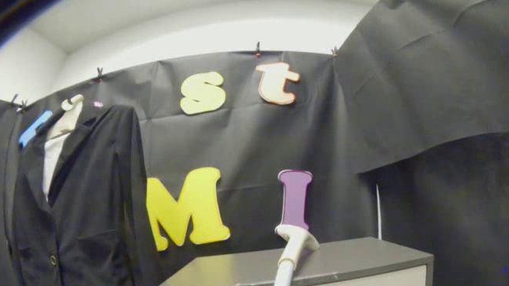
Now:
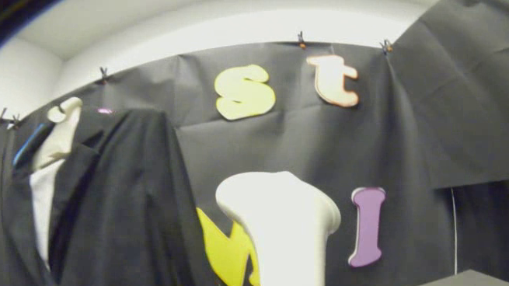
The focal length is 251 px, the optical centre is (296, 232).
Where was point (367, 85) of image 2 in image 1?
[307, 86]
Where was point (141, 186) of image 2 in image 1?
[111, 162]
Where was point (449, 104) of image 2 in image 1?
[369, 99]
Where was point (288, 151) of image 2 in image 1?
[230, 140]
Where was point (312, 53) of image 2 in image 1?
[264, 60]
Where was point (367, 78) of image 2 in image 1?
[309, 81]
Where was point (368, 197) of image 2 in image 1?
[294, 177]
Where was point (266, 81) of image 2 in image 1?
[220, 84]
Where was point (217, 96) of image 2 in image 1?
[182, 96]
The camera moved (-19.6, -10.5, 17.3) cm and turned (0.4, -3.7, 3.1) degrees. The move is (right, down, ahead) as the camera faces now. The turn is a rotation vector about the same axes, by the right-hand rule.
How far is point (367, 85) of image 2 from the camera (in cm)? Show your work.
In image 1: (307, 86)
Lens distortion: too large to triangulate
Depth: about 75.1 cm
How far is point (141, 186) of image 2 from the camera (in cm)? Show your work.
In image 1: (111, 162)
Lens distortion: too large to triangulate
Depth: about 26.9 cm
